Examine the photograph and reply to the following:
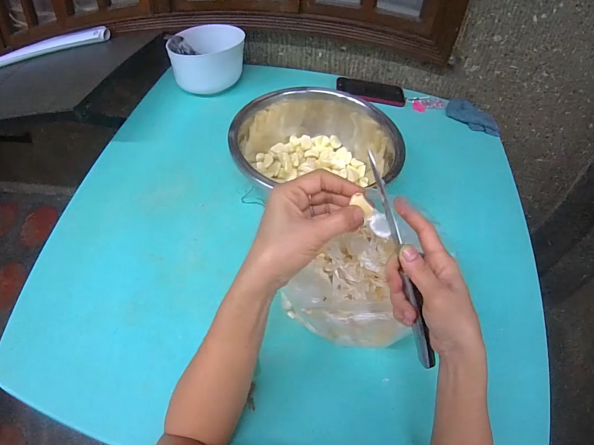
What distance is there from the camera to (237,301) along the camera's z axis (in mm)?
284

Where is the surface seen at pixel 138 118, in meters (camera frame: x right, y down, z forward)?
(-0.352, -0.242, 0.685)

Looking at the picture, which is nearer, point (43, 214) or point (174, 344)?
point (174, 344)

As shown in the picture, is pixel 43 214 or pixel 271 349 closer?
pixel 271 349

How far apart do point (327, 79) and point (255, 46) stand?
216 millimetres

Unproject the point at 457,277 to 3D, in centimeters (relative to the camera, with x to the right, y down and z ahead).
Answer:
(14.0, 4.5, 26.9)

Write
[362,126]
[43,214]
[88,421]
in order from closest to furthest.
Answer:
[88,421], [362,126], [43,214]

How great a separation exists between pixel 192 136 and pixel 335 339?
48.9cm

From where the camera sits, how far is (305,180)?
30.3cm

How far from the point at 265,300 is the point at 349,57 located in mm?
729

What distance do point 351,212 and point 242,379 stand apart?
7.34 inches

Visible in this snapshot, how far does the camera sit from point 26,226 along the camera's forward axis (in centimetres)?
132.4

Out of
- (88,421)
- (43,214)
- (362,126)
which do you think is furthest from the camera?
(43,214)

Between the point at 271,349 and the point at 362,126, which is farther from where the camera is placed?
the point at 362,126

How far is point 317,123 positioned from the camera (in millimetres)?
514

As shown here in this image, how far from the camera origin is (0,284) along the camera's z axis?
45.74 inches

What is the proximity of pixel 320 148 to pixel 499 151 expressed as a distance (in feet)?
1.485

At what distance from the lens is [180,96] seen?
0.742 m

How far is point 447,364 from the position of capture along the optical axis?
0.270m

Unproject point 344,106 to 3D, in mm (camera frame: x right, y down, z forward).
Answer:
(73, -179, 501)

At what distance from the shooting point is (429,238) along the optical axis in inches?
11.65

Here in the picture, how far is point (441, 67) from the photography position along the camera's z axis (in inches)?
29.71

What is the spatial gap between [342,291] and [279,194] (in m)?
0.160
